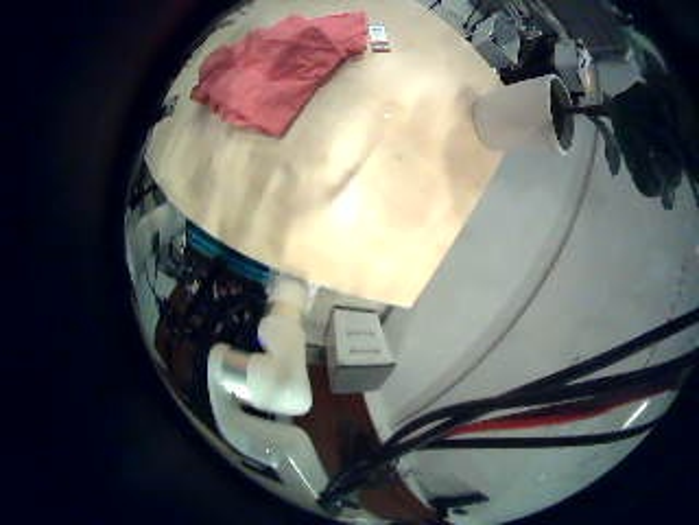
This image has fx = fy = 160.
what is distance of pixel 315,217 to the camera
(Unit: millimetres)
~301 millimetres
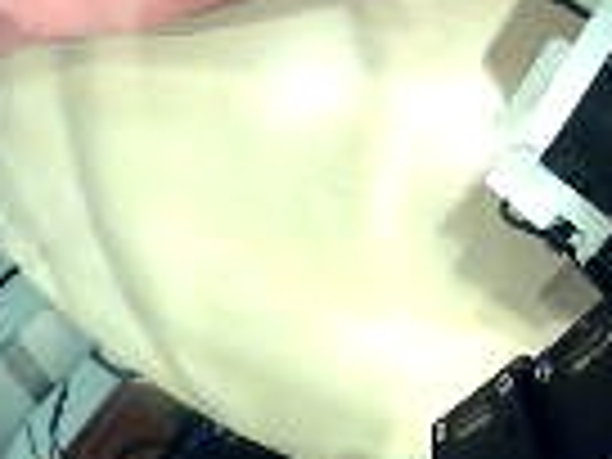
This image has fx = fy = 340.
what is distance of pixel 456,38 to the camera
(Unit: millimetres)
~67 millimetres
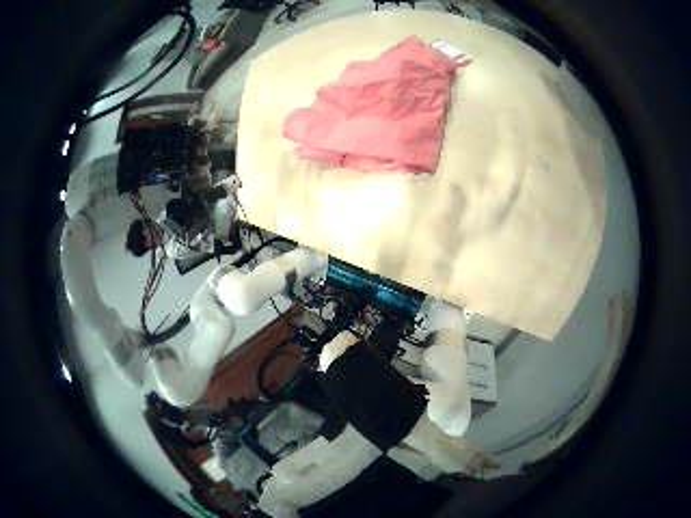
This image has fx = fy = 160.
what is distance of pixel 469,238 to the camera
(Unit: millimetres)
~267 millimetres
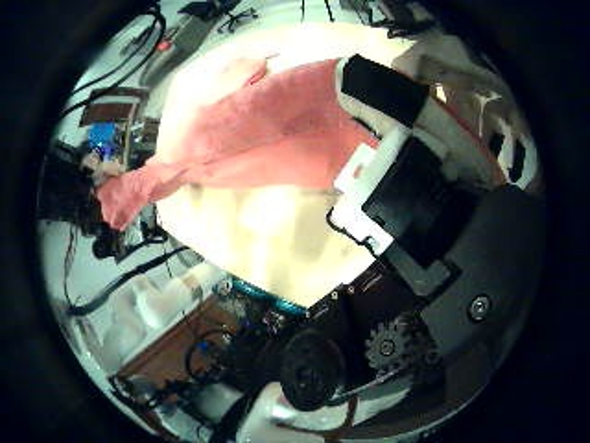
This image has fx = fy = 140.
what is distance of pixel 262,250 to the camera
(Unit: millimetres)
~327 millimetres
